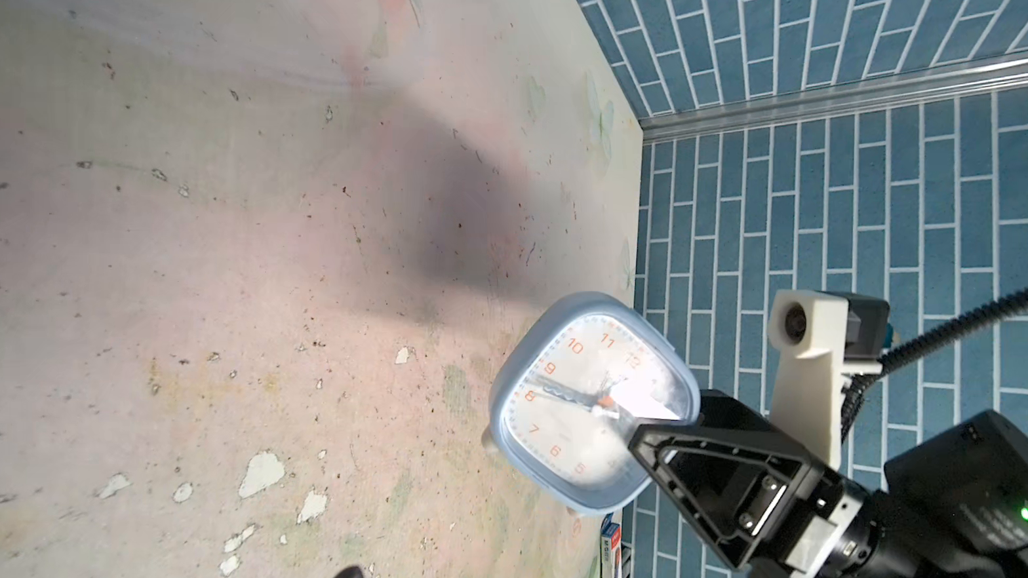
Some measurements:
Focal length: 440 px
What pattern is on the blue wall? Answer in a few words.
Brick-like tiles with white lines
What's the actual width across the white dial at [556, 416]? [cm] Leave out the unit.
7.7
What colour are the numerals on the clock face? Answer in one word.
Orange
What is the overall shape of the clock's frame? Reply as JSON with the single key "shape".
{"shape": "rounded square"}
